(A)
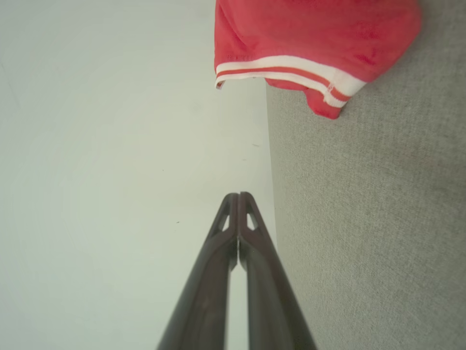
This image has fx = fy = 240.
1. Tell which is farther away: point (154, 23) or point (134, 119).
Looking at point (154, 23) and point (134, 119), the one further back is point (134, 119).
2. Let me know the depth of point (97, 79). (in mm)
The distance from the camera to point (97, 79) is 418 mm.
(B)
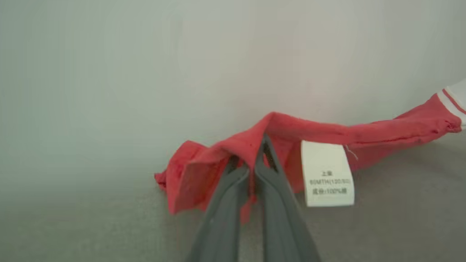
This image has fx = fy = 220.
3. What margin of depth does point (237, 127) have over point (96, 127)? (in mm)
The distance from the camera to point (237, 127) minus the distance to point (96, 127) comes out to 79 mm.
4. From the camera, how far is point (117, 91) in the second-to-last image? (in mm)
The estimated depth of point (117, 91) in the second-to-last image from the camera is 423 mm.
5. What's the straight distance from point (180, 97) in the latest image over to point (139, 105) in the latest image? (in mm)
Straight-line distance, point (180, 97) in the latest image to point (139, 105) in the latest image: 52 mm.
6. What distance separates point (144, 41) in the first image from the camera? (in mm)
The depth of point (144, 41) in the first image is 394 mm.
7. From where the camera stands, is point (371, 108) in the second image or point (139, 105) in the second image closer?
Comparing how far point (371, 108) in the second image and point (139, 105) in the second image are from the camera, the nearer is point (139, 105) in the second image.
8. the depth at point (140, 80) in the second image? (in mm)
The z-distance from the camera to point (140, 80) in the second image is 268 mm.
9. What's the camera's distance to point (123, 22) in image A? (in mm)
Point (123, 22) in image A lies at roughly 383 mm from the camera.
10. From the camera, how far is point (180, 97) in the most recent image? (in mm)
The z-distance from the camera to point (180, 97) in the most recent image is 298 mm.
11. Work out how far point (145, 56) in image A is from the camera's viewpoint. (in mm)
The camera is separated from point (145, 56) in image A by 404 mm.
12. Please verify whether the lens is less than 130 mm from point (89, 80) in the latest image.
No
